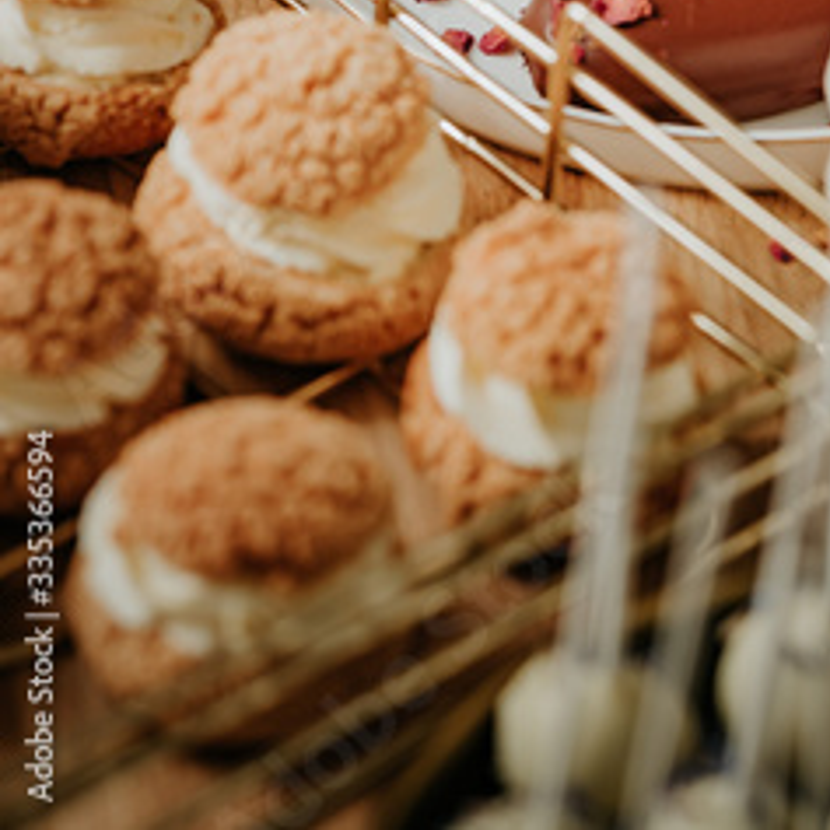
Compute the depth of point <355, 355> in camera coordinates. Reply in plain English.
Point <355, 355> has a depth from the camera of 59.1 centimetres.
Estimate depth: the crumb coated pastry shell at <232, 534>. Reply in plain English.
From the viewpoint of this photo, the crumb coated pastry shell at <232, 534> is 51.1 centimetres away.
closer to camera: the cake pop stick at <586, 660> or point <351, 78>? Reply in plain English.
Looking at the cake pop stick at <586, 660> and point <351, 78>, the camera sits closer to the cake pop stick at <586, 660>.
